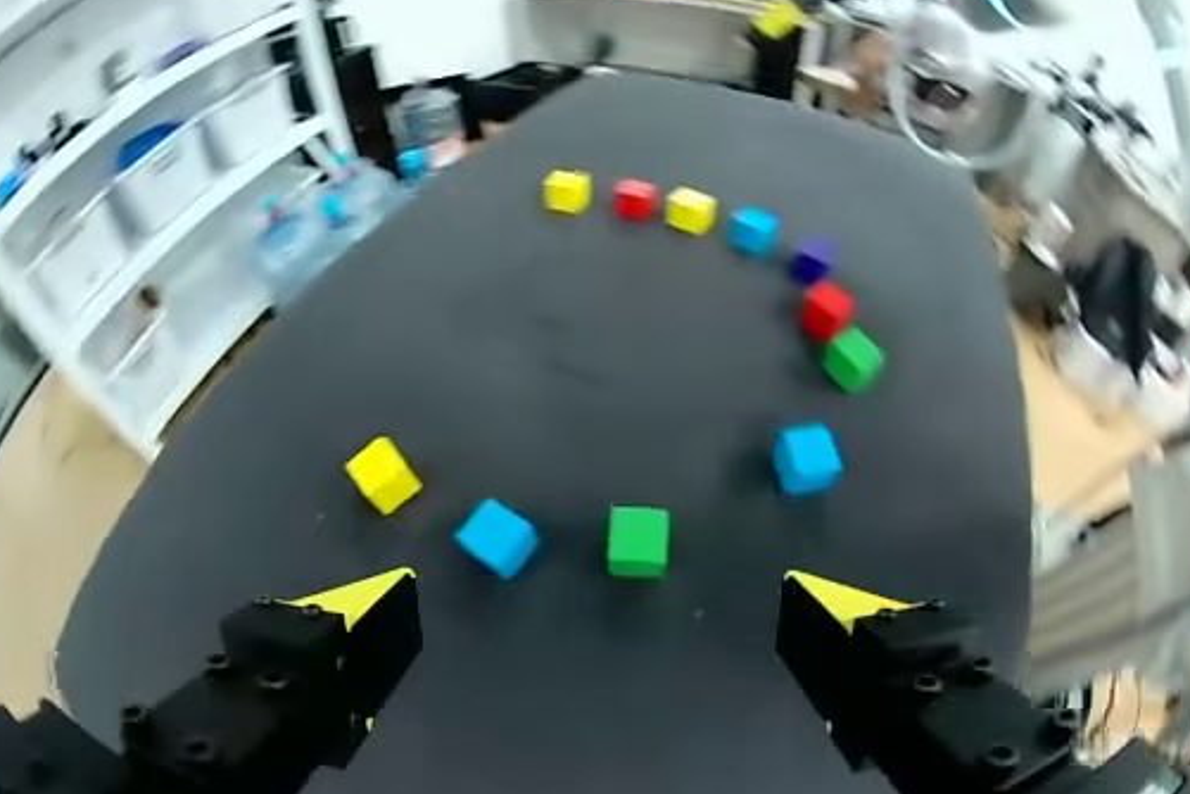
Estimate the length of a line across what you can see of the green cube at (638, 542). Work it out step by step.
Actual span: about 3.7 cm
Endpoints: (638, 507), (638, 576)
Span in the image = 576 - 507 = 69 px
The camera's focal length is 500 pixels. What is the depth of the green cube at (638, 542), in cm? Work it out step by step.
Depth = focal length * actual span / span in the image = 500 * 3.7 / 69 = 26.8 cm
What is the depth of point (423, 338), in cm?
38.7
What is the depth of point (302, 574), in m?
0.268
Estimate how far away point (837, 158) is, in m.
0.574
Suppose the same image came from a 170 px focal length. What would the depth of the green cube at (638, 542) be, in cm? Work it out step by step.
Depth = focal length * actual span / span in the image = 170 * 3.7 / 69 = 9.1 cm
